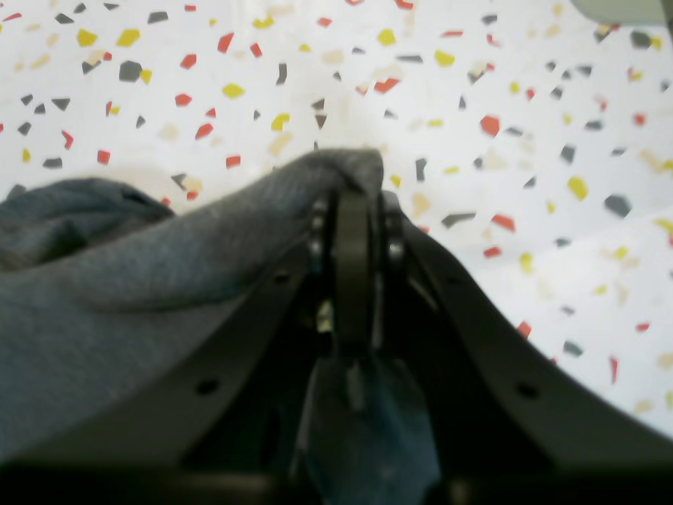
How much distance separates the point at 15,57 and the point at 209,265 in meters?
0.20

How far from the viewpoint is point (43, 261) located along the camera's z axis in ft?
0.58

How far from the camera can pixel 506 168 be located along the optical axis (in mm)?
209

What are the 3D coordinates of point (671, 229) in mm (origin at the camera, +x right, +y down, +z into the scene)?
(185, -13, 196)

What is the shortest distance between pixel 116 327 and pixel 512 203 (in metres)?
0.20

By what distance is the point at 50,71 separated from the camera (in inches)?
9.30

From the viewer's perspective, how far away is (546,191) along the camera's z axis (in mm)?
205

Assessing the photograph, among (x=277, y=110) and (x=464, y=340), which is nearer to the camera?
(x=464, y=340)

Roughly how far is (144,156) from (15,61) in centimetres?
10.3

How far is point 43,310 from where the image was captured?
0.551ft

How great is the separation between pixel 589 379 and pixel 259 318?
0.19 metres

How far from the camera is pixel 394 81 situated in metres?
0.22

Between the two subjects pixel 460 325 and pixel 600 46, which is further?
pixel 600 46

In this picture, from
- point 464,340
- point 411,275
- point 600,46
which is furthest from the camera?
point 600,46

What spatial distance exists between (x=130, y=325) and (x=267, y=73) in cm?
15.5

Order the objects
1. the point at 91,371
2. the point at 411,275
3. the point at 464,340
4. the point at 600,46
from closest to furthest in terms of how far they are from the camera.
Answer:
1. the point at 464,340
2. the point at 411,275
3. the point at 91,371
4. the point at 600,46

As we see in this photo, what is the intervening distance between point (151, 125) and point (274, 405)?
8.05 inches

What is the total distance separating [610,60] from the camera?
218 mm

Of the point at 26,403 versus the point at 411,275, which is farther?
the point at 26,403

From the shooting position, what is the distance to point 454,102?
21.8 cm

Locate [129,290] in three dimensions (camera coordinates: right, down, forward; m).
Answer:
(-0.083, 0.015, 0.162)

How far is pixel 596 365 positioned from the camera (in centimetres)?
18.5

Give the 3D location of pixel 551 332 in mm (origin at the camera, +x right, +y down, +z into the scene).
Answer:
(111, 41, 190)
